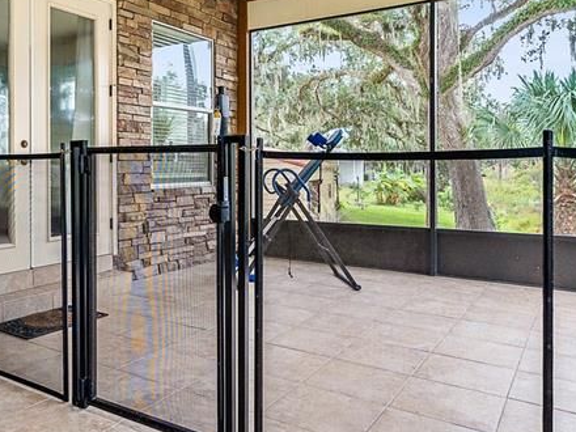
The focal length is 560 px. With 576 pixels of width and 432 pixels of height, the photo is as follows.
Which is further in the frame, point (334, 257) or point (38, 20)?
point (334, 257)

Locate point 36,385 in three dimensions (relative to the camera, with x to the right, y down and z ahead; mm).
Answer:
(-1240, 822, 2667)

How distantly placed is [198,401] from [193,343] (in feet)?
0.90

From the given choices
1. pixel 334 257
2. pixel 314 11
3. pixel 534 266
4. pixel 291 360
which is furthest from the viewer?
pixel 314 11

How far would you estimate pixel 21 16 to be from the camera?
3.72 meters

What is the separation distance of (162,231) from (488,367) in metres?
1.83

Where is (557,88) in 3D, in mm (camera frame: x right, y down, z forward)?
(2217, -1117, 5114)

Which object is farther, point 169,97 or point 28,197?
point 169,97

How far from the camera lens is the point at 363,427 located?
8.28 ft

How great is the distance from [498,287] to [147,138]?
315cm

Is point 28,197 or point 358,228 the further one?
point 358,228

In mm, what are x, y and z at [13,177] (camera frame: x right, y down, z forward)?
(-1719, -240, 3260)

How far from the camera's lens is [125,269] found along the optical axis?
3294 mm

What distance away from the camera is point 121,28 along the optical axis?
4.71m

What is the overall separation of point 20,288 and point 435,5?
14.8 feet

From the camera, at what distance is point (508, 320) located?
3.71m

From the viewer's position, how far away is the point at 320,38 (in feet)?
20.0

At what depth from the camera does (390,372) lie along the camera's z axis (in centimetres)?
311

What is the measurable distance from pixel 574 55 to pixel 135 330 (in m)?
4.27

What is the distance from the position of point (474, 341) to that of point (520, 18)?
316cm

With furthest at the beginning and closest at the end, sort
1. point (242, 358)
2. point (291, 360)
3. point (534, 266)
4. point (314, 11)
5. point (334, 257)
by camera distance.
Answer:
point (314, 11), point (334, 257), point (291, 360), point (534, 266), point (242, 358)

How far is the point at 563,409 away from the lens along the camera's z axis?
2820 millimetres

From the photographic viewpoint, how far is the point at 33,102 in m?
3.85
